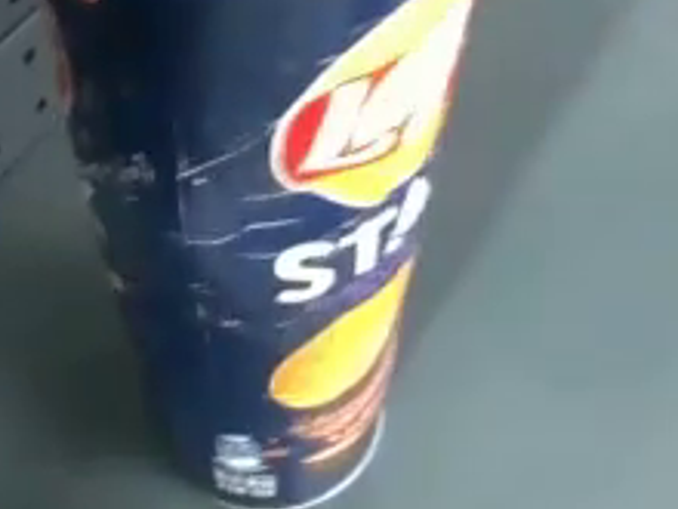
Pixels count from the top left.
What's the camera's distance to the blue can located at (281, 186)?
A. 164mm B. 76mm
Answer: A
Who is nearer to the camera, the surface at (556, 405) or the surface at (325, 291)?
A. the surface at (556, 405) B. the surface at (325, 291)
Answer: B
For the surface at (180, 433) and the surface at (103, 106), which is farther from the camera?
A. the surface at (103, 106) B. the surface at (180, 433)
Answer: B
closer to camera: the surface at (543, 384) or the surface at (411, 35)?
A. the surface at (543, 384) B. the surface at (411, 35)
Answer: B
Is the surface at (423, 387) nearer than 100mm to the camera or not?
A. No B. Yes
Answer: A
Distance of the surface at (423, 387) relative to the blue can located at (281, 186)?
A. 331mm B. 38mm C. 78mm D. 161mm
Answer: D
If you measured straight from the surface at (103, 106) to the surface at (556, 405) with a ruler, what would you get?
A. 882mm B. 415mm C. 195mm D. 92mm
Answer: C
